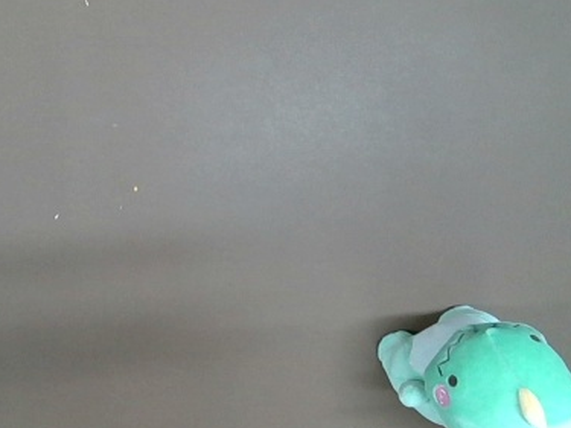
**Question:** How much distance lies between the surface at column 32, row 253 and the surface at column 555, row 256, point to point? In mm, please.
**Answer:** Roughly 507 mm.

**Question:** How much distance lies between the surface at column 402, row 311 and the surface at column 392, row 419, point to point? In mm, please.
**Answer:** Roughly 112 mm.

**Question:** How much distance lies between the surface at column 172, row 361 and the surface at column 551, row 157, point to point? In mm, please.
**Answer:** Roughly 414 mm.

